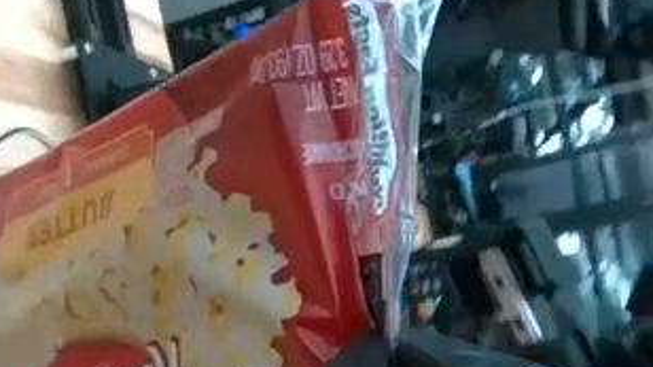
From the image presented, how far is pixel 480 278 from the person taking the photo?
34.0 cm

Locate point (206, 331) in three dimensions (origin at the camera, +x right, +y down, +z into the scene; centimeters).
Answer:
(-2.2, 2.8, 12.6)

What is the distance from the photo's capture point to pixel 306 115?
0.120 metres

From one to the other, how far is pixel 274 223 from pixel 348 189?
1.6 centimetres

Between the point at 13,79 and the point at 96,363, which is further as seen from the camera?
the point at 13,79

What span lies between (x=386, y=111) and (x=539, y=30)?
1.416 feet

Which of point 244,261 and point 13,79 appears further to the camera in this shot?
point 13,79

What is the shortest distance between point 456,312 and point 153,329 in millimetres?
225

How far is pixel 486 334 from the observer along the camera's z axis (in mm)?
327

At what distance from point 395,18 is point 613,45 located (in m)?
0.404

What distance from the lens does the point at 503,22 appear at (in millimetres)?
517

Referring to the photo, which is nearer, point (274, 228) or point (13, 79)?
point (274, 228)

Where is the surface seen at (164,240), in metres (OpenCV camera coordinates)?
(-0.032, 0.011, 0.136)

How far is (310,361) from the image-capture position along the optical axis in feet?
0.366

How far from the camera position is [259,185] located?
12.5cm

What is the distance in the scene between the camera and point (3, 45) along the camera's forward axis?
528 millimetres

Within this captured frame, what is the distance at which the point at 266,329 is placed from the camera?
11.8cm

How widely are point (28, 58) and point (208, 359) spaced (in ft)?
1.626

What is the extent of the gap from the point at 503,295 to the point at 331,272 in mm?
242

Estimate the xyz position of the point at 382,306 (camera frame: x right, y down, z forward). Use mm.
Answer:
(9, 20, 108)

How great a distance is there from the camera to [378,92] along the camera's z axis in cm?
11.6
